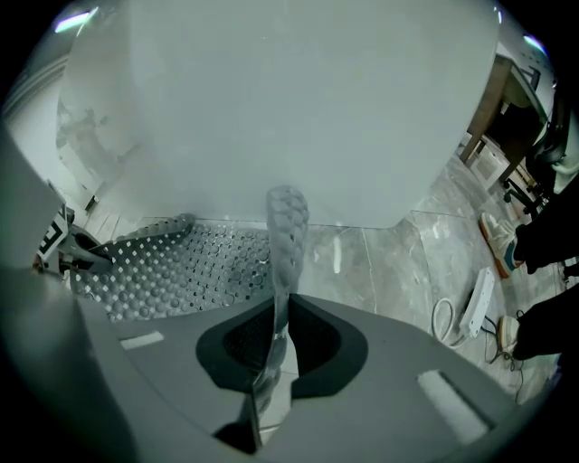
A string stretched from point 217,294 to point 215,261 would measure 0.081m.
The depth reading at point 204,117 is 0.133m.
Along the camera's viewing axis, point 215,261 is 0.313m out.
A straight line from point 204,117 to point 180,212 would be 0.363m long.
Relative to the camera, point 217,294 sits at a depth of 0.274m.
